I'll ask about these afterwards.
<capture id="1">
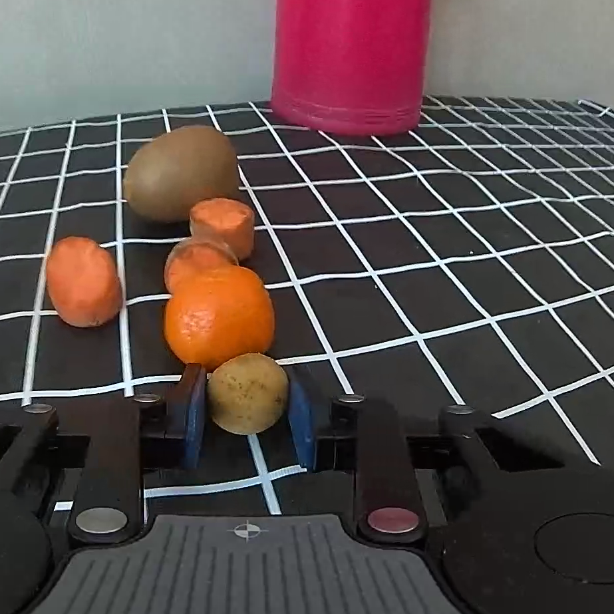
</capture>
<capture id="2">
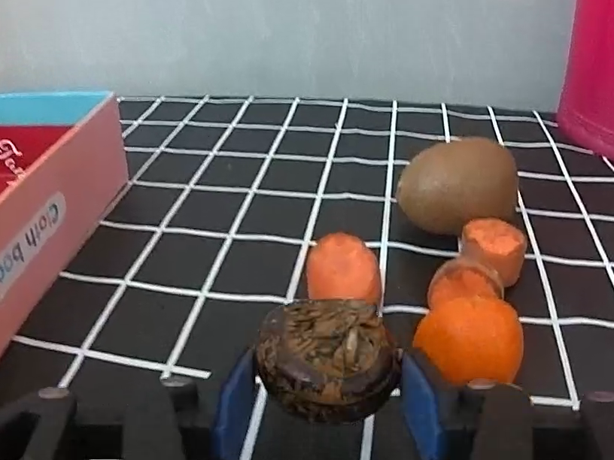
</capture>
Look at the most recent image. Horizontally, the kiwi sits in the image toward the right.
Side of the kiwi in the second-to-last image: left.
